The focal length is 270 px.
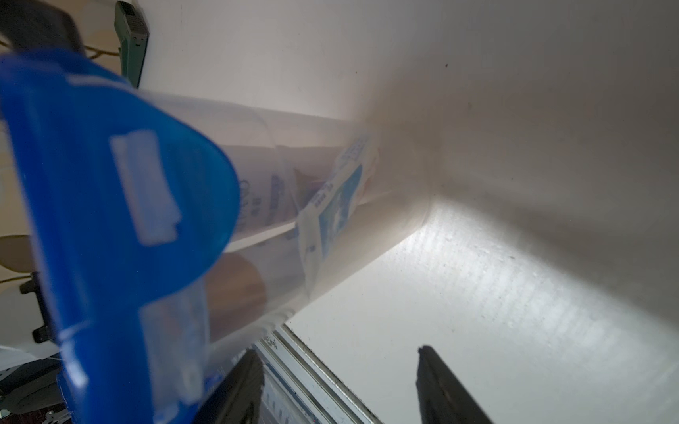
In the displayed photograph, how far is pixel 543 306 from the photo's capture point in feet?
0.421

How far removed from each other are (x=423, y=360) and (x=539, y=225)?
3.18 inches

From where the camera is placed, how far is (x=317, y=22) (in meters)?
0.172

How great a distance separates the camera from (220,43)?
0.236 meters

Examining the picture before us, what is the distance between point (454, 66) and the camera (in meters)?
0.131

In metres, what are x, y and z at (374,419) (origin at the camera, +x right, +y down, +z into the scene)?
(0.027, 0.154, 0.212)

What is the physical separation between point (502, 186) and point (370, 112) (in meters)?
0.081

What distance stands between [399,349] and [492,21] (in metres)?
0.180

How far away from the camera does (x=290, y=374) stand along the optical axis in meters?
0.269

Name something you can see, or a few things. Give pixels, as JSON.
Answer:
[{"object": "jar", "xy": [277, 151]}, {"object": "white bottle", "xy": [255, 193]}]

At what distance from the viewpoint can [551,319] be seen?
0.417 feet

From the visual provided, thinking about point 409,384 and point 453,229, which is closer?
point 453,229

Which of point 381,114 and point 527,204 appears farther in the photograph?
point 381,114

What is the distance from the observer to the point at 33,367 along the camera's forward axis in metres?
0.254

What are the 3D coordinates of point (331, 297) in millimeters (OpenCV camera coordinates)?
(-6, 64, 213)

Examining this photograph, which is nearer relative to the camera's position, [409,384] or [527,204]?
[527,204]

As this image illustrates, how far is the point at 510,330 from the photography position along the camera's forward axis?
5.48 inches

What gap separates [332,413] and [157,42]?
0.420m
